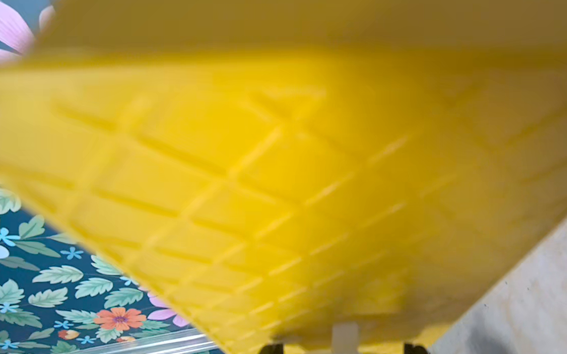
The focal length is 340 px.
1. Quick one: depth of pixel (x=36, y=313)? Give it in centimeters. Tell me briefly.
Roughly 70.3cm.
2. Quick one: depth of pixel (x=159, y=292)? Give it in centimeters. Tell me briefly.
Roughly 7.7cm.
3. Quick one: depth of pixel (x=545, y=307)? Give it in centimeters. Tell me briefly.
Roughly 26.6cm.
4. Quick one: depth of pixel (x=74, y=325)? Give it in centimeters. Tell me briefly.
Roughly 74.6cm.
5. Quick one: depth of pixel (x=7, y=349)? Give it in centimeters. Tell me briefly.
Roughly 77.3cm.
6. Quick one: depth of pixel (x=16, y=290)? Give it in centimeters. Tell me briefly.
Roughly 65.2cm.
